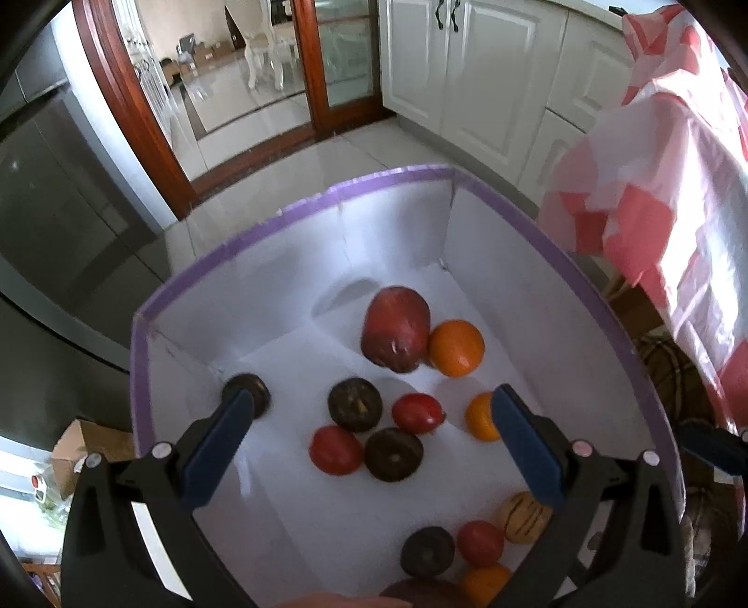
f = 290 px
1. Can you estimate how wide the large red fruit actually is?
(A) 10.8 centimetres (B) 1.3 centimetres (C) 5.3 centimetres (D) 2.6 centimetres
(C)
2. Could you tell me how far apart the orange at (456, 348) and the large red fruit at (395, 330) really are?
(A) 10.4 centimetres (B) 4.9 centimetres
(B)
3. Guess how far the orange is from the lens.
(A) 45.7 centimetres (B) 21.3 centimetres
(B)
